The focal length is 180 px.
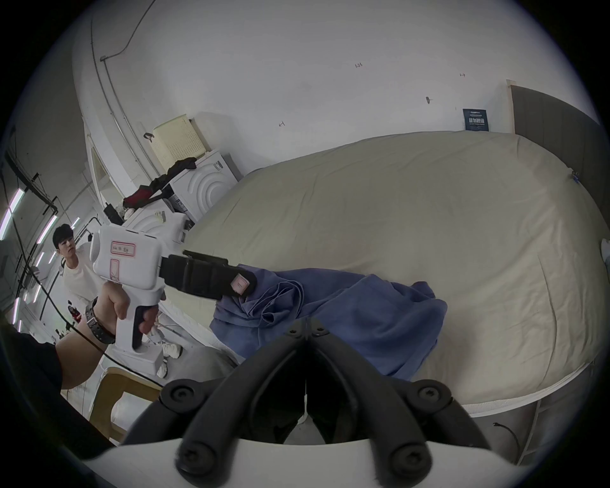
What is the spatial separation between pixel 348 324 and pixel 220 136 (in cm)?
173.3

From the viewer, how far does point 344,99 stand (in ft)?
2.729

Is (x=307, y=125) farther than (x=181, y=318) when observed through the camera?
Yes

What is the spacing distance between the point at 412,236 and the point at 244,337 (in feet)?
1.202

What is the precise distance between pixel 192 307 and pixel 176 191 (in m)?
0.940

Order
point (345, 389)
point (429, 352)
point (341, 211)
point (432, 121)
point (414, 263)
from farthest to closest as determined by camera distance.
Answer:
point (432, 121) → point (341, 211) → point (414, 263) → point (429, 352) → point (345, 389)

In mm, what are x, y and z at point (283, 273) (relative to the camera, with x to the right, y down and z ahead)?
(-42, 57, 353)

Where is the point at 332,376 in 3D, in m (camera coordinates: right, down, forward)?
(0.011, 0.054, 0.061)

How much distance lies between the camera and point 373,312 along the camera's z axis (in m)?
0.195

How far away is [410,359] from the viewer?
0.426ft

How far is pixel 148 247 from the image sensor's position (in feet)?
0.504

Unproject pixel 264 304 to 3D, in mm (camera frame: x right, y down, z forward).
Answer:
(-70, 103, 294)

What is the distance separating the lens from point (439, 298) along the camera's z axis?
21.8 cm

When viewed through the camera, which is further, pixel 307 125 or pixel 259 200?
pixel 307 125

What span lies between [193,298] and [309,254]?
15.19 inches

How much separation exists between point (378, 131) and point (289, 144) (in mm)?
631

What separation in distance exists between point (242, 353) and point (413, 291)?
0.283 meters

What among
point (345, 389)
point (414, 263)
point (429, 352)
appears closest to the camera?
point (345, 389)

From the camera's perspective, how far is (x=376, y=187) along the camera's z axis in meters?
0.483

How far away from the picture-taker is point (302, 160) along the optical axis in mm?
1006

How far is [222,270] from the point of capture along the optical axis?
0.700ft

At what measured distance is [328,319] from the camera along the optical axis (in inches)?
8.51

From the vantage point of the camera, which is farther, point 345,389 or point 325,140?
point 325,140
